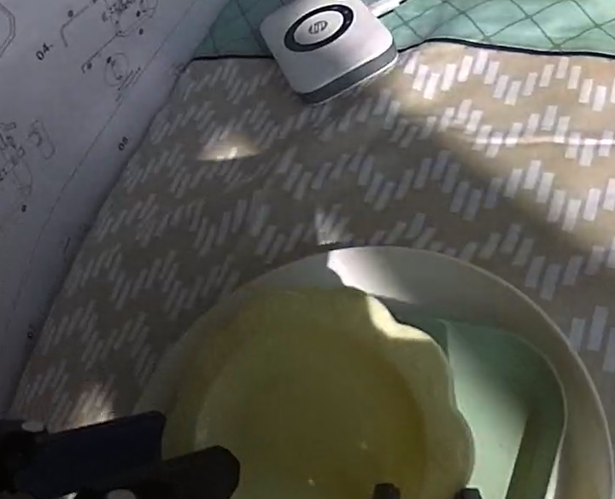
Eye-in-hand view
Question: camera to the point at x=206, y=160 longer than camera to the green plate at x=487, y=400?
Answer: Yes

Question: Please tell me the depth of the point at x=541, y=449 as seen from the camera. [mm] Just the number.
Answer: 187

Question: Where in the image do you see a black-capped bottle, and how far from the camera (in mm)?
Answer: Not visible

